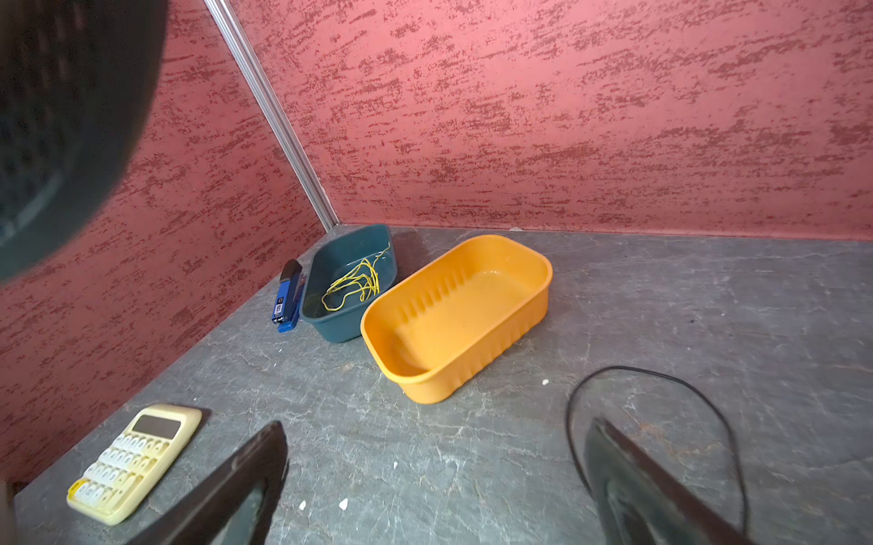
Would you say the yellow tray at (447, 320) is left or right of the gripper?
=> It's right for the yellow tray at (447, 320).
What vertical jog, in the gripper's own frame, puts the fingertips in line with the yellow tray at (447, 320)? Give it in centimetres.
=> Go 19 centimetres down.
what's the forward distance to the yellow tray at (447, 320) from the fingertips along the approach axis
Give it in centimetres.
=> It's 31 centimetres.
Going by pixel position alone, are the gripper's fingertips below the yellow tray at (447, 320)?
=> Yes.
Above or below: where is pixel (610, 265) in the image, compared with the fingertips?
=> In the image, pixel (610, 265) is above the fingertips.
